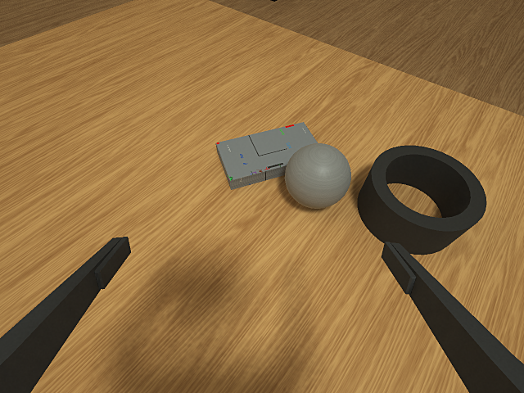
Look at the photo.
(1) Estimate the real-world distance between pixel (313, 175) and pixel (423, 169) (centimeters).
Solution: 13.4
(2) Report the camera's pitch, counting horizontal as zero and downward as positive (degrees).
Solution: 54
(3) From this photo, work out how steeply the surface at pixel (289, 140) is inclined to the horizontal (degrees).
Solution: 0
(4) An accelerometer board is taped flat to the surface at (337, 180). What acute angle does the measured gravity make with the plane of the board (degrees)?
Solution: 38
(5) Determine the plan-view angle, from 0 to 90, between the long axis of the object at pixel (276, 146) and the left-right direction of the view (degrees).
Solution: 20
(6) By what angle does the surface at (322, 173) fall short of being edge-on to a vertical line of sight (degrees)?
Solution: 53
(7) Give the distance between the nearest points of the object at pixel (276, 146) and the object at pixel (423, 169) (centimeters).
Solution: 5.3
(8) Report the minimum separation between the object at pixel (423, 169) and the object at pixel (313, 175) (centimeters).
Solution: 1.7
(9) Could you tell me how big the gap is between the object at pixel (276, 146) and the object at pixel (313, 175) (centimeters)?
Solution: 0.7
